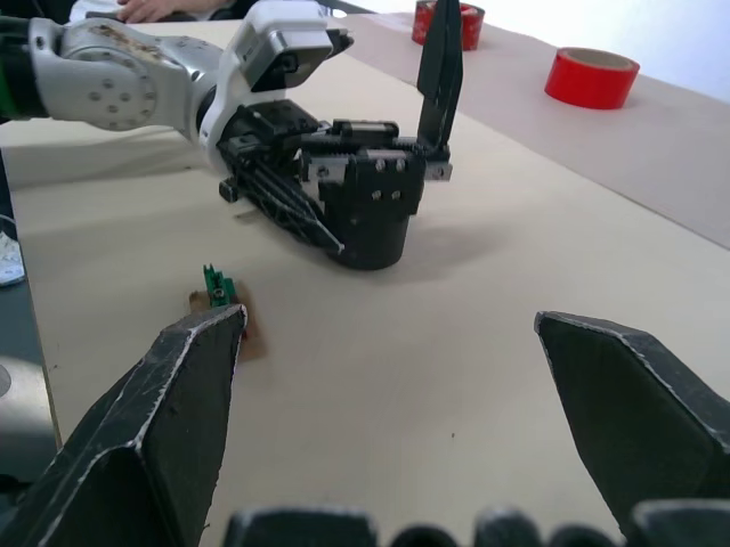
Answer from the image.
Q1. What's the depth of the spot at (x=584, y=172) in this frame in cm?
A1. around 38.2 cm

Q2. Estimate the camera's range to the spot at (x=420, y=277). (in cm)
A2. around 25.3 cm

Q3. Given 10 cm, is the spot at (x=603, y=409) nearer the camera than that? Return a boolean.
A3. true

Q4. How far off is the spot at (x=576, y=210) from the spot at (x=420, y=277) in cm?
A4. around 15.5 cm

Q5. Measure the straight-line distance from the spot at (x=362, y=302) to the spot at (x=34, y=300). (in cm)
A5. around 16.2 cm

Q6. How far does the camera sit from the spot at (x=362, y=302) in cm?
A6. around 23.3 cm

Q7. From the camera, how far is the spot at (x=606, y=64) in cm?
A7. around 53.1 cm

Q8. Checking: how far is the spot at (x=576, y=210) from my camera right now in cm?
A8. around 33.0 cm

